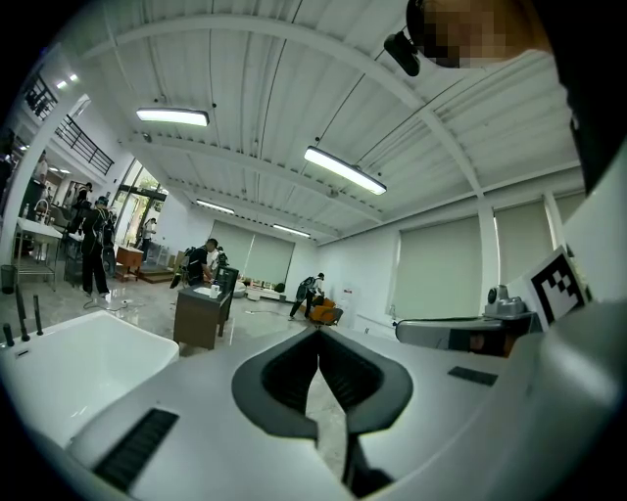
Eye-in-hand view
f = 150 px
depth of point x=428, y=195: 2.1 m
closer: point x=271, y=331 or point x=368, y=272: point x=271, y=331
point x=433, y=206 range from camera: 2.1 m
